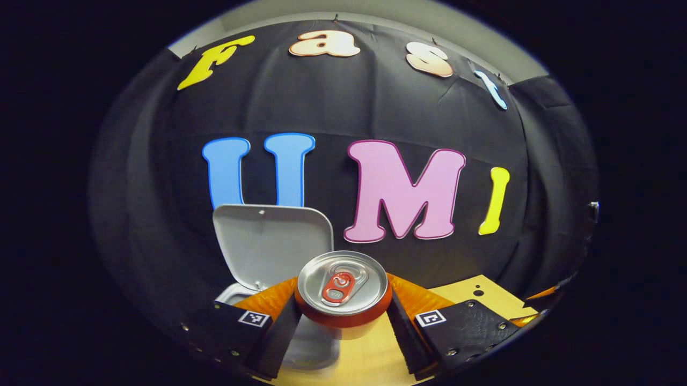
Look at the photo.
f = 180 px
What's the front-to-back distance from the grey bin at pixel (236,294) to the spot at (404,104), relative to the camera in inches? Leave out the unit. -> 6.6
Give me the direct distance from the grey bin at pixel (236,294) to the spot at (404,104). Give it in inches. Leave out the unit. -> 25.7
Out of the spot at (278,158) and the red pop can at pixel (342,287), which one is the farther away? -> spot at (278,158)
Give the depth of the spot at (462,160) relative to the camera. Give it in inches. Leave out the unit. -> 16.6
Depth of the spot at (279,89) from the viewer in inches? Leave out the unit. -> 14.5
Now find how far the red pop can at pixel (342,287) is from the spot at (278,158). Give it in inches. Leave out the unit. -> 15.3
Report the depth value at the spot at (301,122). Give it in inches. Leave out the unit. -> 15.5
please estimate depth for the spot at (390,155)
Give it in inches. Leave out the unit. -> 16.3
